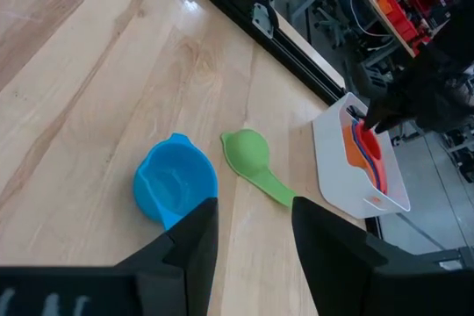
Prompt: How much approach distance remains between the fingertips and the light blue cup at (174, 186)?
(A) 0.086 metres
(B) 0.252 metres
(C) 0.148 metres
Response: C

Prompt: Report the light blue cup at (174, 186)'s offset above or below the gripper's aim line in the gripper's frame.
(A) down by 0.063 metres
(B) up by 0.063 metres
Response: A

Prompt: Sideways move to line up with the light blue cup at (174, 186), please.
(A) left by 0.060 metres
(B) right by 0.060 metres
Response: A

